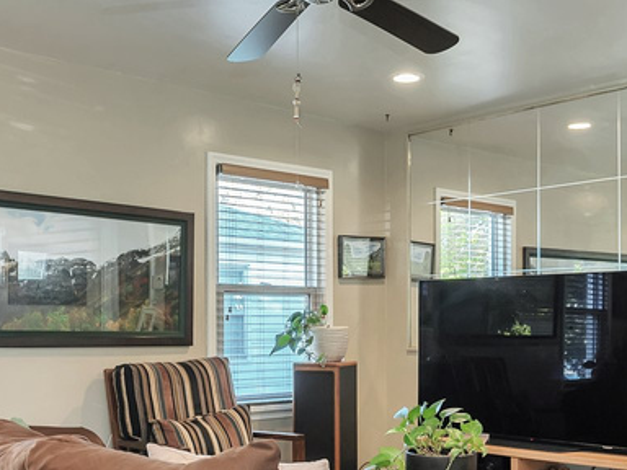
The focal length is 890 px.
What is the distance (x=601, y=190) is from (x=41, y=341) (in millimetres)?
2878

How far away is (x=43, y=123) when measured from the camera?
13.9ft

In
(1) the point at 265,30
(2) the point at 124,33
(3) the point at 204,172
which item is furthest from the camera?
(3) the point at 204,172

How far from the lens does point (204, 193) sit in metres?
4.82

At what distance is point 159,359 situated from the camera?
14.9ft

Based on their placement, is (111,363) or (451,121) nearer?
(111,363)

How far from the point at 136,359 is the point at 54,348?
457 mm

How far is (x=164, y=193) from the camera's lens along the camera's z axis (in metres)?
4.64

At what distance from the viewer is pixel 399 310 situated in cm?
558

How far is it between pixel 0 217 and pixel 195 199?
3.53ft

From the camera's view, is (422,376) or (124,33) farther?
(422,376)

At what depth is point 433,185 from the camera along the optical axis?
216 inches

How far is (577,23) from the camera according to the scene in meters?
3.79

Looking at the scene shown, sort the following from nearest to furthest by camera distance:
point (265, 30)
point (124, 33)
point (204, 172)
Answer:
point (265, 30) → point (124, 33) → point (204, 172)

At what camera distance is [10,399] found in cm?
400

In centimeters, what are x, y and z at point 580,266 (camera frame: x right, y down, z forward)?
(140, 18, 467)

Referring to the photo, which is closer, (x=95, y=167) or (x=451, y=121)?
(x=95, y=167)

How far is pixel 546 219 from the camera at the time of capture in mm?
4844

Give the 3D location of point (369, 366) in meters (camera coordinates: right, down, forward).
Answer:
(0.36, 0.84, 5.55)

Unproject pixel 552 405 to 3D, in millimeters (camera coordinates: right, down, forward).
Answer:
(1193, 856, 4356)

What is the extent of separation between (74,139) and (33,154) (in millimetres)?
228

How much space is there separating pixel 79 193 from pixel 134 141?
1.40ft

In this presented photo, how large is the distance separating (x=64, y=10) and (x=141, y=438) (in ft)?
6.31
